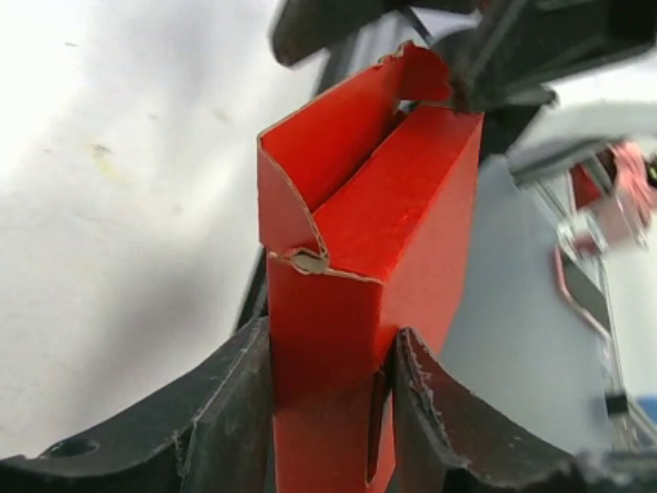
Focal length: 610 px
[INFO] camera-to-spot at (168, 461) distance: 70 millimetres
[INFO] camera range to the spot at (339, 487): 148 millimetres
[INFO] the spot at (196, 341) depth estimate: 306 millimetres
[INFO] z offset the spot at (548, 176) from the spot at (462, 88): 594 millimetres
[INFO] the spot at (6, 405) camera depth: 229 millimetres
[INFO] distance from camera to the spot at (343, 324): 128 millimetres
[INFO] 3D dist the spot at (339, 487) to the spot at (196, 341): 173 millimetres
